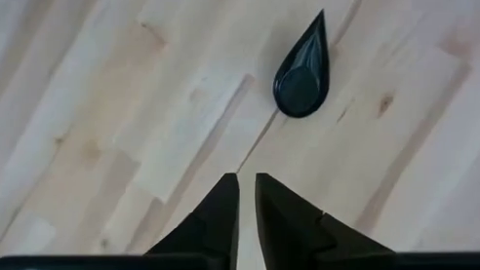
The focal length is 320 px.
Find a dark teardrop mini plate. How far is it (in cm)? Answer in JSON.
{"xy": [300, 79], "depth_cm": 29.5}
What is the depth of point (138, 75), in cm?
32.9
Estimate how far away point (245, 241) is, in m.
0.32
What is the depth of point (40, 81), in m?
0.34
